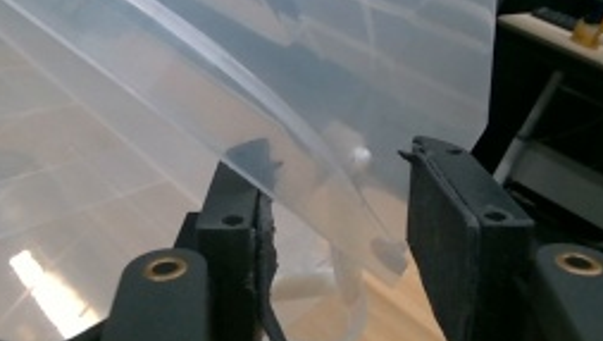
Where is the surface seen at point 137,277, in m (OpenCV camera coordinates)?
(-0.022, 0.014, 0.069)

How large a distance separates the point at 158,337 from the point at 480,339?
0.05 metres

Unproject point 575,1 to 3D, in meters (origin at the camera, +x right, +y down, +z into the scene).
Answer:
(0.756, -0.467, 1.402)

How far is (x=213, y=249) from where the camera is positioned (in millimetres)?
77

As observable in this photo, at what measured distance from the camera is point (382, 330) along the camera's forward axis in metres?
0.36

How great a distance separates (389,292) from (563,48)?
81.0 cm

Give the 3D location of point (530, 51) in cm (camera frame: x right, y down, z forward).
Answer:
(45.7, -23.8, 102.2)

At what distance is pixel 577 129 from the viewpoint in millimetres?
1687

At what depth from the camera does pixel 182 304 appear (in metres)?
0.06

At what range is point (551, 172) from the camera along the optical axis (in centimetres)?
156.4

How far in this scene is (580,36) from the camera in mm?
1139

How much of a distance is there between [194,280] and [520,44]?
109.6 centimetres

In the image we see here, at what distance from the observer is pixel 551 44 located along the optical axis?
3.280 ft

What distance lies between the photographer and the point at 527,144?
158.0 centimetres

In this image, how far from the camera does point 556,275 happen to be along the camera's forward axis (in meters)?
0.07
